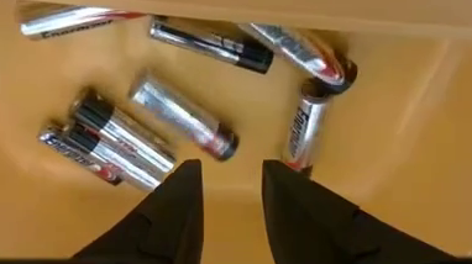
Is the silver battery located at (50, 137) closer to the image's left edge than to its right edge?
yes
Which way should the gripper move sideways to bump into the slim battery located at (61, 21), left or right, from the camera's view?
left
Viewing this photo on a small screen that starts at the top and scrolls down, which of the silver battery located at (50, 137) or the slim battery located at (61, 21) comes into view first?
the slim battery
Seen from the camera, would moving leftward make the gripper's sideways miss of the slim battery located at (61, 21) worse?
no
